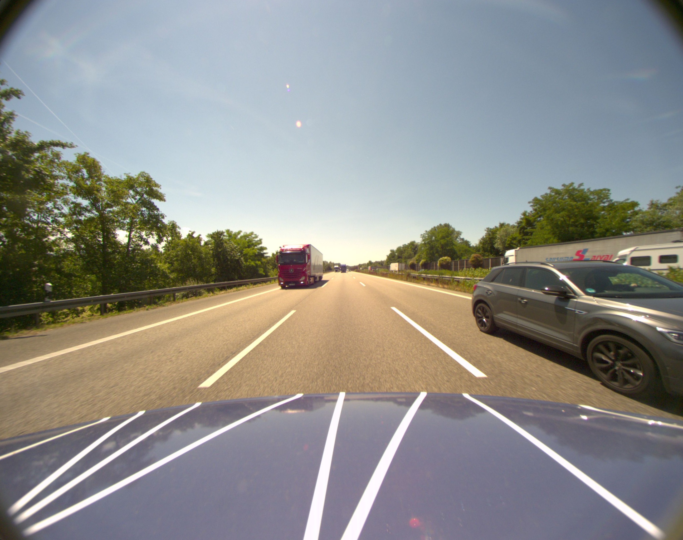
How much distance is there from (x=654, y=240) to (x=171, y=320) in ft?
91.8

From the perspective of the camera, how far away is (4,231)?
10848 millimetres

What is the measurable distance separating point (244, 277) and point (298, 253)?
20730 millimetres

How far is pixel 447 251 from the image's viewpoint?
78.8 metres

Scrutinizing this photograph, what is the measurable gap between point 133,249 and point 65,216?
10.7 feet

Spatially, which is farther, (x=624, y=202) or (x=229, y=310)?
(x=624, y=202)

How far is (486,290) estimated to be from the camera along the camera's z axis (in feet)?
19.8

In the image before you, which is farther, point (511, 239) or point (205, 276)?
point (511, 239)

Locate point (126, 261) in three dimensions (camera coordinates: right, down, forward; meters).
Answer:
(-11.70, -0.60, 12.99)

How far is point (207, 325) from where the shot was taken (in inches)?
298

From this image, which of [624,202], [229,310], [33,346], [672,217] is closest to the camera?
[33,346]

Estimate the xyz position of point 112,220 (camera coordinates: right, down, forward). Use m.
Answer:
(-12.41, -2.84, 12.93)

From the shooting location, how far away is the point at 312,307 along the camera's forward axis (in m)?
10.5

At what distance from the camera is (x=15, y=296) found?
29.8ft

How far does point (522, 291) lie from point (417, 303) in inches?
195

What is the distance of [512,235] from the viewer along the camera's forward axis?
138 feet

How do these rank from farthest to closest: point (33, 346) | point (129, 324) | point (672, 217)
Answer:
point (672, 217) → point (129, 324) → point (33, 346)

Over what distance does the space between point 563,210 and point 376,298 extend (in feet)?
110

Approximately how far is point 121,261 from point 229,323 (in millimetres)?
9859

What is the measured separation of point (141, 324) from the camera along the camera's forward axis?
320 inches

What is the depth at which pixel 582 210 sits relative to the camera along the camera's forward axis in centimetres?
3019

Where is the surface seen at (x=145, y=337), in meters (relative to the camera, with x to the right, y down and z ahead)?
(-5.26, 1.73, 6.37)
